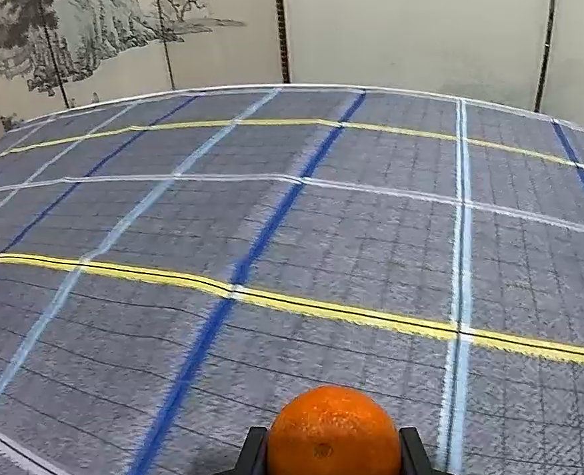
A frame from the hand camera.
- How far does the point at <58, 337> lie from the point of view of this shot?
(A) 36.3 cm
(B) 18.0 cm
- (B)
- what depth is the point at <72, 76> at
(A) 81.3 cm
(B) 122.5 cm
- (B)
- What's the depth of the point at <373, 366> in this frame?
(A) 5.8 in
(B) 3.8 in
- (A)
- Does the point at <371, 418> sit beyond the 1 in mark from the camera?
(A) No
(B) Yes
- (B)
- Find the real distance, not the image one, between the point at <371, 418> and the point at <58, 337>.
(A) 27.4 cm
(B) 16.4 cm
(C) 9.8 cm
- (B)
